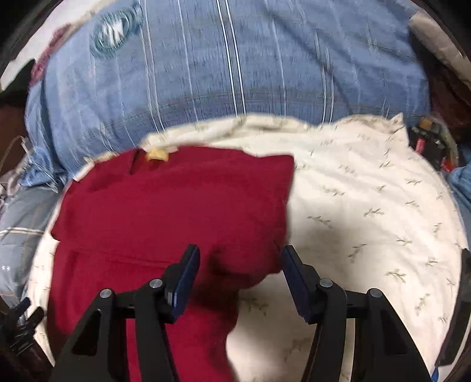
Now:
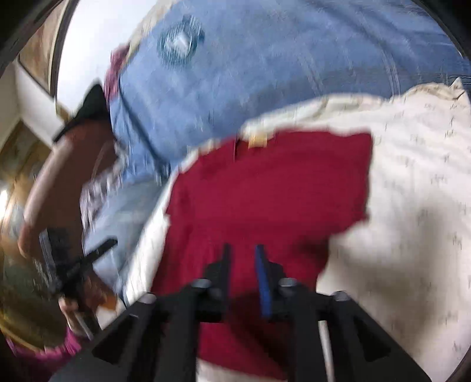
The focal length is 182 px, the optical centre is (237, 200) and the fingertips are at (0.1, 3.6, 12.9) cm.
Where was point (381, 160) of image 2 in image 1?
[303, 185]
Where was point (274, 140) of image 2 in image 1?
[177, 154]
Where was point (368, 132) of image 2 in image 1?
[289, 155]
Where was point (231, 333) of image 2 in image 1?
out of view
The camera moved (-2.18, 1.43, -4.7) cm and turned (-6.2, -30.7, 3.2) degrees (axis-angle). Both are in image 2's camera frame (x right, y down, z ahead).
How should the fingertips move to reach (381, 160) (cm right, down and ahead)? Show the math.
Same point in image 1: (303, 185)
Lens distortion: too large to triangulate
Estimated depth ≈ 17.8 cm
Right of the camera ≈ 18.8 cm
Down from the camera ≈ -5.2 cm
From the fingertips = (right, down, depth) - fingertips = (18.8, -5.2, 17.8) - (0.1, 3.6, 12.9) = (18.7, -8.8, 4.9) cm
Would the fingertips close on that exact spot? no
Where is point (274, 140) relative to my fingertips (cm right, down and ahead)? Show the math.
Same point in image 1: (177, 154)
Lens distortion: small
Without the rotation = (177, 154) rotated by (6.2, 30.7, -3.2) degrees = (274, 135)
Disparity in y = 135 - 140 = -5 px, too small to triangulate
Estimated depth ≈ 33.4 cm
Right of the camera ≈ 7.1 cm
Down from the camera ≈ -11.5 cm
From the fingertips = (right, down, depth) - fingertips = (7.1, -11.5, 33.4) - (0.1, 3.6, 12.9) = (7.0, -15.1, 20.5) cm
Would the fingertips close on that exact spot? no
